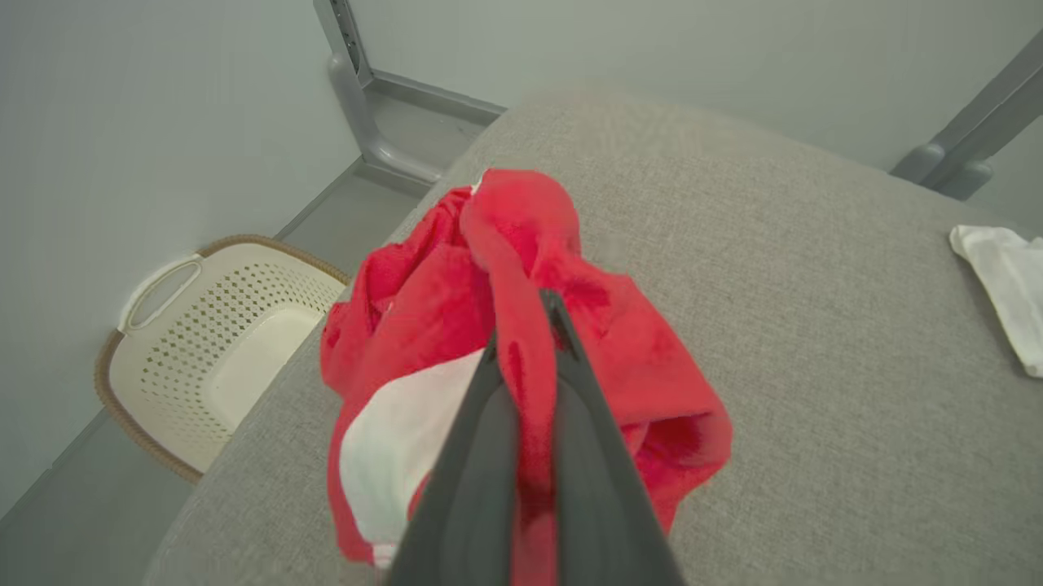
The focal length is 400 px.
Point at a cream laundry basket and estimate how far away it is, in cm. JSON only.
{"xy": [244, 309], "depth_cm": 57.3}
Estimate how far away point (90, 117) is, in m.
0.349
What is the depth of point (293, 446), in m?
0.198
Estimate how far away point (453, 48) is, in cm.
71.4
